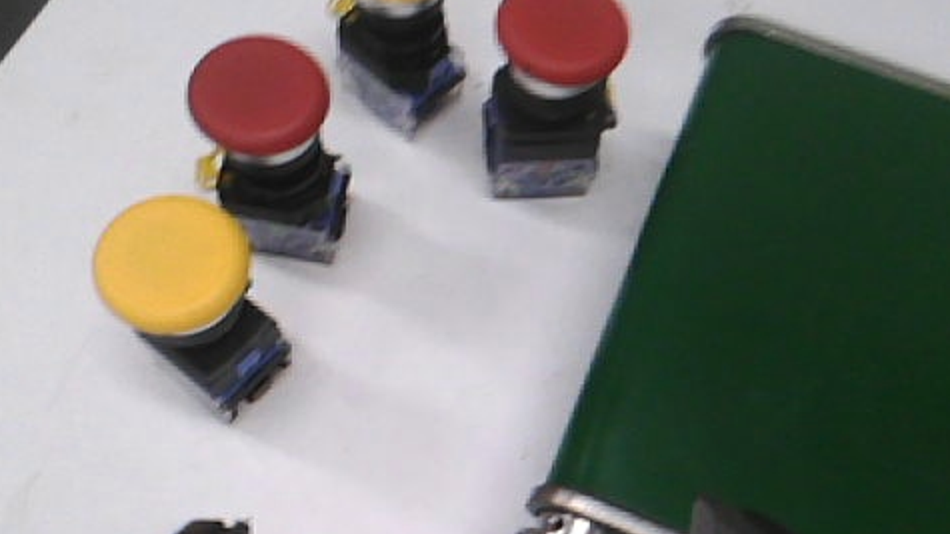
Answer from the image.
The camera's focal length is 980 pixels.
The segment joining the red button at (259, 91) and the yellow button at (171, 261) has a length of 0.05 m.
